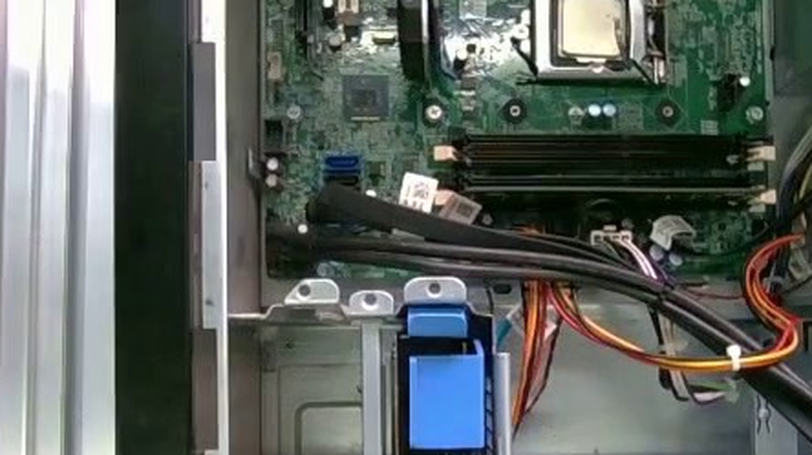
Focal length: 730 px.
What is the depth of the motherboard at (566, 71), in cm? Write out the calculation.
Real size ≈ 24.4 cm
Opposite edges: (262, 71), (765, 71)
Size in the image = 765 − 262 = 503 px
Distance = focal length × real size ÷ size in the image = 730 × 24.4 ÷ 503 = 35.4 cm
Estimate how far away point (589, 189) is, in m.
0.312
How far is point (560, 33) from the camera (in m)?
0.343
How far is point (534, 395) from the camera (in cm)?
35.5
